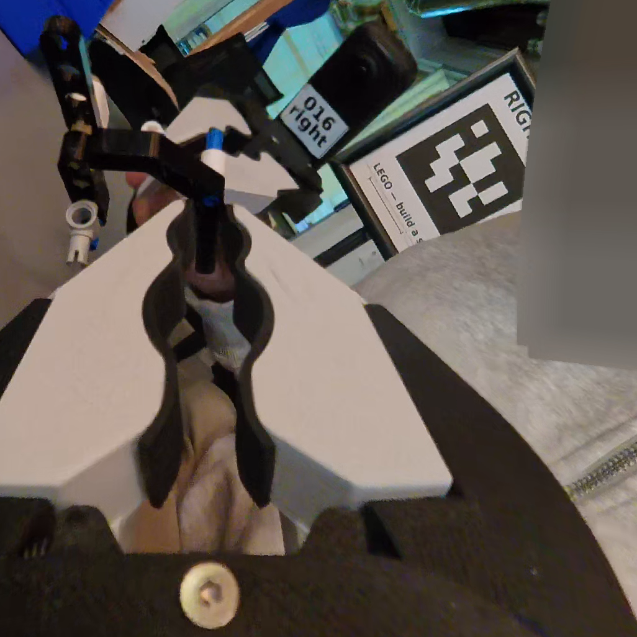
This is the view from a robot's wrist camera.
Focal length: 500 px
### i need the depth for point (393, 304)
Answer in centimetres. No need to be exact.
about 34 cm

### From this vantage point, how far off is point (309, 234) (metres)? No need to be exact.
about 3.14 m

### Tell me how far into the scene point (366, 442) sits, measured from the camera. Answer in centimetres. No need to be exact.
about 8 cm

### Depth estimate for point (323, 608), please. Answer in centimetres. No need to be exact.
about 5 cm

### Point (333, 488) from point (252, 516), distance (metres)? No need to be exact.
about 0.17 m

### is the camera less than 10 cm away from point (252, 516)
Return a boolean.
false

